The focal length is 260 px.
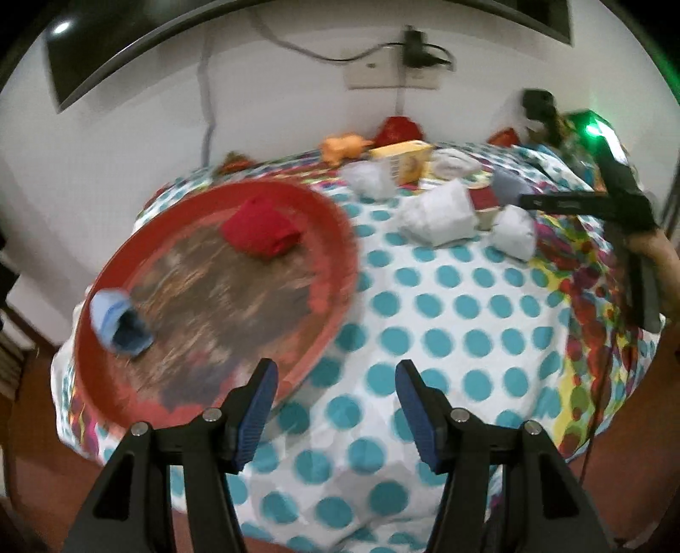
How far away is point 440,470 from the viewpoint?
0.061 meters

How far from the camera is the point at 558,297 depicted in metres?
0.180

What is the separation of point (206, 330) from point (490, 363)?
23.3 centimetres

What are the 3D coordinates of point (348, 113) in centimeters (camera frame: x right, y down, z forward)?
(2.3, -31.8, 38.2)

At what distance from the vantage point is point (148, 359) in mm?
194

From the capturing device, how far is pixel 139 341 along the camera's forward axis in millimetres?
197

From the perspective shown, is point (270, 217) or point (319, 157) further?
point (319, 157)

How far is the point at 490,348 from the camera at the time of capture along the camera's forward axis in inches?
6.65

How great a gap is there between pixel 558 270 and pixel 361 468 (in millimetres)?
266

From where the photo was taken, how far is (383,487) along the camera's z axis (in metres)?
0.123

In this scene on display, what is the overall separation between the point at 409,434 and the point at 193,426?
128 mm

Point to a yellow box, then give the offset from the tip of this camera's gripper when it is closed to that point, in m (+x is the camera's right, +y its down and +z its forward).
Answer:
[404,162], offset (0.089, -0.203, 0.166)

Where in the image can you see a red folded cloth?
(262, 232)

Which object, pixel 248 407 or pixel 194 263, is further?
pixel 194 263

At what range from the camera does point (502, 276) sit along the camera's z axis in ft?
0.686

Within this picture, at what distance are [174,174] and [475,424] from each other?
58.3 centimetres

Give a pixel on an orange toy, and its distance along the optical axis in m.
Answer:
(342,147), 0.352 m

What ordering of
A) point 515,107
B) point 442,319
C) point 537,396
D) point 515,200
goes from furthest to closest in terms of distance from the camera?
point 515,107 > point 515,200 > point 442,319 > point 537,396

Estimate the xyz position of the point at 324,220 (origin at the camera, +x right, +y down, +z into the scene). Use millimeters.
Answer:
(-12, -74, 258)

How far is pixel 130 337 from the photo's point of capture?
0.194m

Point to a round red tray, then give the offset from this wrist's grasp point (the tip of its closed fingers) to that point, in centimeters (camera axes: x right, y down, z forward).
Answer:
(323, 272), offset (-1.0, -5.4, 10.4)

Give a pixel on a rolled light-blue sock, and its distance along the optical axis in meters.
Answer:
[117,319], 0.169 meters
